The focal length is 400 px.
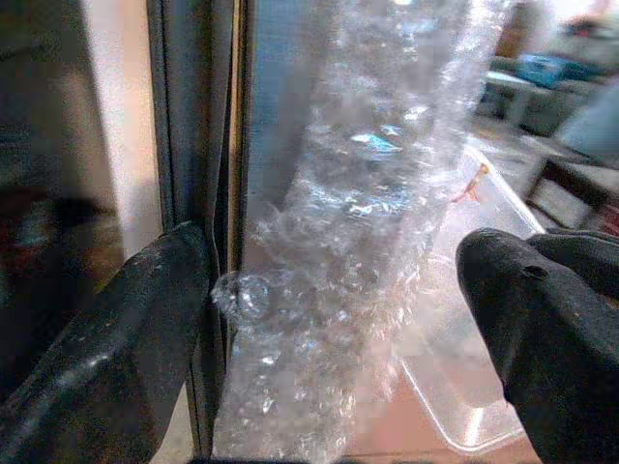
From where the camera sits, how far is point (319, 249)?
0.319ft

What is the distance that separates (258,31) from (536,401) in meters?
0.086

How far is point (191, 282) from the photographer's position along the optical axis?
0.276ft

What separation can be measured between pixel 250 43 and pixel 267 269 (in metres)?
0.050

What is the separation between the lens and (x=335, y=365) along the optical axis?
4.65 inches

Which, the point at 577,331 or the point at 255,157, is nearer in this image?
the point at 577,331

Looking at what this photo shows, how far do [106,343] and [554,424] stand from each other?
74 mm

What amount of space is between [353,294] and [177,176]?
54 mm

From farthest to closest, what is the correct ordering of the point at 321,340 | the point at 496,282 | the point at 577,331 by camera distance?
1. the point at 321,340
2. the point at 496,282
3. the point at 577,331

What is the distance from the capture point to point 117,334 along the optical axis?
0.197 feet

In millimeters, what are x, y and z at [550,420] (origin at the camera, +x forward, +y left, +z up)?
(68, -41, -33)

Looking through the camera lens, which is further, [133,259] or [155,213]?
[155,213]

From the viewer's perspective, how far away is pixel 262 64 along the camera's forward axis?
0.079 meters

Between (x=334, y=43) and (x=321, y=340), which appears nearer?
(x=334, y=43)

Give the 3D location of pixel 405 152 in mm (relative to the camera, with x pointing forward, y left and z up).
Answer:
(90, -21, 18)

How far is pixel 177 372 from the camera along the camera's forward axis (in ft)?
0.266

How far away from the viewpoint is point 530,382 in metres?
0.072

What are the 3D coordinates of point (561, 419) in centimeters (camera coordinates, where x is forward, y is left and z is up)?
(6.5, -4.1, -3.1)

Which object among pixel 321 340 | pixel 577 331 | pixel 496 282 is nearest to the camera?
pixel 577 331

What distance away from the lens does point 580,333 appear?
61 millimetres

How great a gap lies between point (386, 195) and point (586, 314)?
1.83 inches

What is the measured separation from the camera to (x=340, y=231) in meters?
0.097
